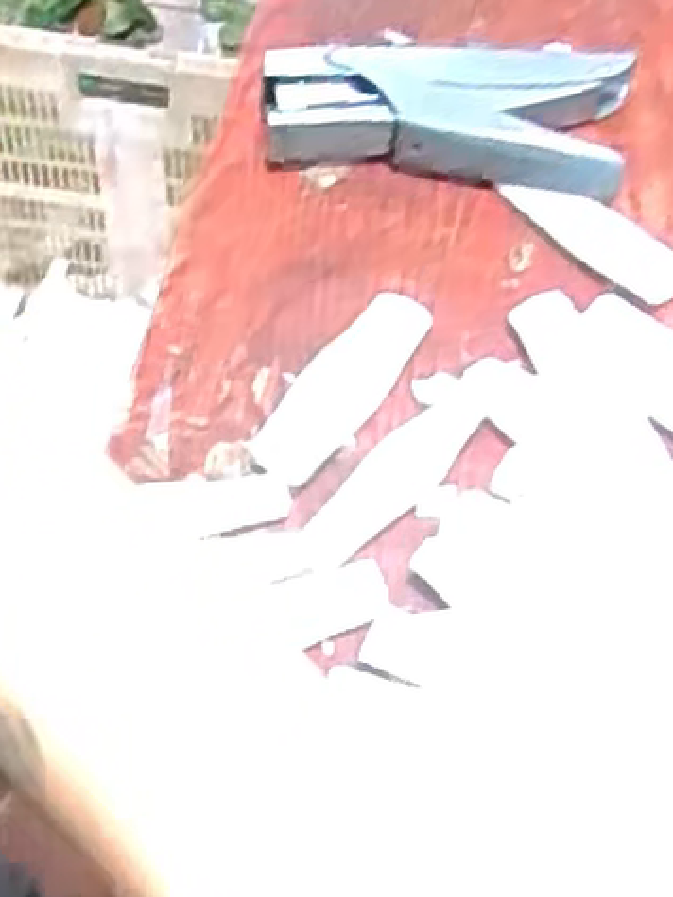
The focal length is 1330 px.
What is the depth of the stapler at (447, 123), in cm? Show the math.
Edges: (262, 66), (621, 106)
Real size ~ 15.0 cm
Size in pixels = sqrt((621 - 262)**2 + (106 - 66)**2) = 361 px
Depth = focal length * real size / size in pixels = 1330 * 15.0 / 361 = 55.3 cm
